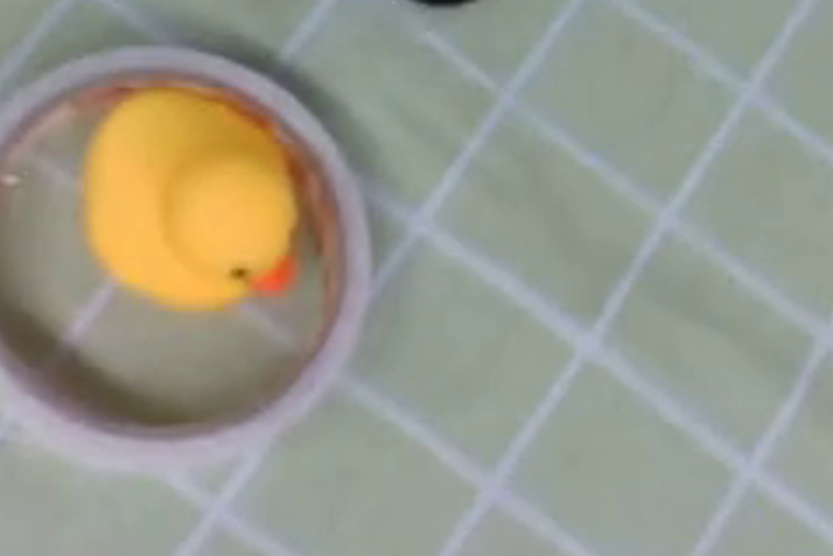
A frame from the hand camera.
### Find the true width of the duck.
1.9 inches.

